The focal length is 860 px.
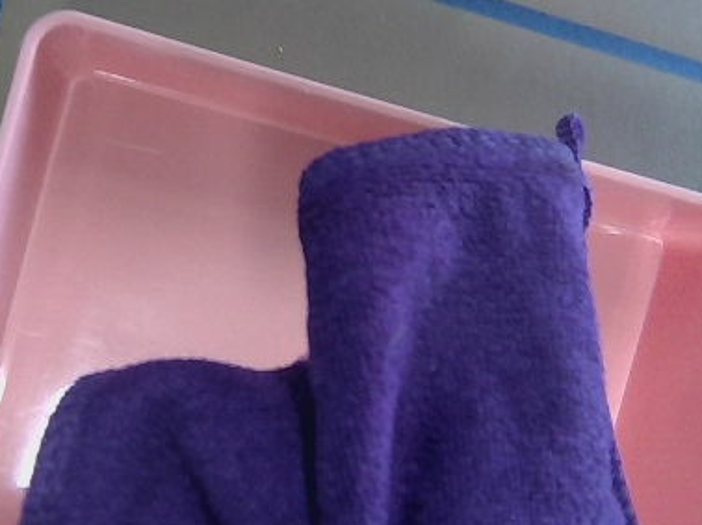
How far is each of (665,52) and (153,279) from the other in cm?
27.9

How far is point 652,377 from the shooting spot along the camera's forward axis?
434mm

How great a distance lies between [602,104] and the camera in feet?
1.432

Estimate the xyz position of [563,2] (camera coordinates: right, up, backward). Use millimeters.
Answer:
(104, 128, -423)

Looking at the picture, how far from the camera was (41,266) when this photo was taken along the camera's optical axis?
0.368 meters

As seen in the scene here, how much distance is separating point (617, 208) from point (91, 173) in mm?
235

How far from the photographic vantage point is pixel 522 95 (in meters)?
0.424

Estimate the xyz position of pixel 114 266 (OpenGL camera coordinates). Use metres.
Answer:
(-0.105, -0.002, -0.376)

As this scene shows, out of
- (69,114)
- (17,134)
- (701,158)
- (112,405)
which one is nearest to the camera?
(112,405)

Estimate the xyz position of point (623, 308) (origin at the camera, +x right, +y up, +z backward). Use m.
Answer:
(0.136, -0.023, -0.444)

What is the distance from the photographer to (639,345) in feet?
1.467

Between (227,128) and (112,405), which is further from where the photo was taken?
(227,128)

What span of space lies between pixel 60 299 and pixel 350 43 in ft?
0.579

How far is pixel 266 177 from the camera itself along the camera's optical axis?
15.34 inches

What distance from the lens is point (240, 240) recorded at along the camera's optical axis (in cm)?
38.9

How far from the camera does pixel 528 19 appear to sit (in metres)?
0.420

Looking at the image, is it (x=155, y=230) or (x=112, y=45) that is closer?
(x=112, y=45)

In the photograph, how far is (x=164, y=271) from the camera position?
0.382m

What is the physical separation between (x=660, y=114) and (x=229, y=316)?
0.790 ft

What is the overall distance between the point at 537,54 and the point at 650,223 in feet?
0.320

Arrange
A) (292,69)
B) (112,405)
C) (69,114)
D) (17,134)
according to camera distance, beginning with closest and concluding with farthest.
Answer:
(112,405) → (17,134) → (69,114) → (292,69)

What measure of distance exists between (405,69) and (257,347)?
0.149 metres

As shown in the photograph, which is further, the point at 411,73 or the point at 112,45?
the point at 411,73
